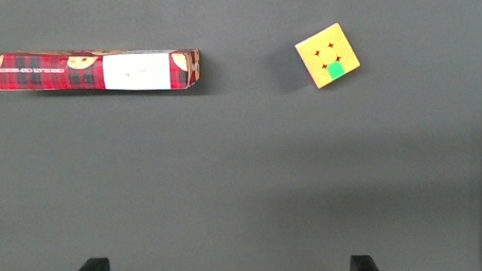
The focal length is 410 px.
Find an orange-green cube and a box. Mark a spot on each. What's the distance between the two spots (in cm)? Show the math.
Orange-green cube: pixel (328, 56), depth ≈ 46.8 cm
Box: pixel (121, 70), depth ≈ 44.2 cm
Gap across the image ≈ 22.9 cm
Depth gap = 46.8 - 44.2 = 2.6 cm
Distance = √(gap across the image² + depth gap²) = √(22.9² + 2.6²) = 23.0 cm
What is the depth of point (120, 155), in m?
0.551
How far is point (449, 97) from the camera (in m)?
0.527
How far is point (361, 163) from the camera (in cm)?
54.6
